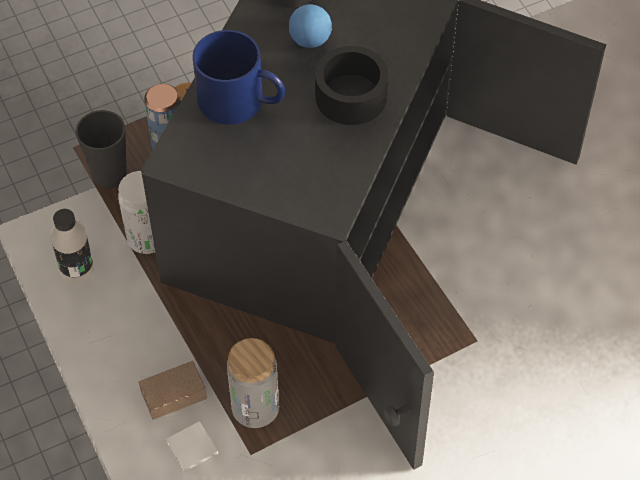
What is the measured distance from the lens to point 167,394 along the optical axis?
2.061m

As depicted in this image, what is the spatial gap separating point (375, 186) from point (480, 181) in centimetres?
24.3

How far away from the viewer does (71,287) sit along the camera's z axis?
7.185ft

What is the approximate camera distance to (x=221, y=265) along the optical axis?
2.081m

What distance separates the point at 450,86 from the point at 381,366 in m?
0.536

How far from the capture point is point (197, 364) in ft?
6.954

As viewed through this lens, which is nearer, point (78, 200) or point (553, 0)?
point (78, 200)

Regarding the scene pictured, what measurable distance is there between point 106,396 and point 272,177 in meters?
0.402

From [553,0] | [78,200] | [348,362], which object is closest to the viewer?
[348,362]

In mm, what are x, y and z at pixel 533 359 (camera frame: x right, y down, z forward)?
(302, 169, 2122)

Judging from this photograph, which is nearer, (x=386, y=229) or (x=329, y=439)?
(x=329, y=439)

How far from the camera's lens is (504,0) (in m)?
3.602

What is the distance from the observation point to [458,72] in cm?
225.8

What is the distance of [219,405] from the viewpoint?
208.4 centimetres

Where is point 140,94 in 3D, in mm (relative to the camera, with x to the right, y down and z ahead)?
(-412, -334, 3448)

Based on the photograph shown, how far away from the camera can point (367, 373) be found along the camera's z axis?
203.3 cm

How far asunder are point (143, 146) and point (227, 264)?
13.60 inches
